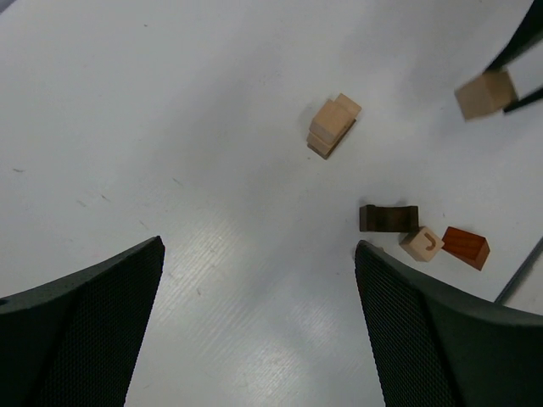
Q1. Turning the camera which way, right or left, would fail to move the reddish-brown block located at (468,246) toward the centre of the frame?
A. right
B. left
A1. B

Q2. With x growing to the right, is centre_x minus the tan cube located at (422,243)'s x greater than zero?
A. no
B. yes
A2. A

Q3. Measured horizontally, which side edge of the photo is a longer distance from the tan cube located at (422,243): right or left?
A. left
B. right
A3. A

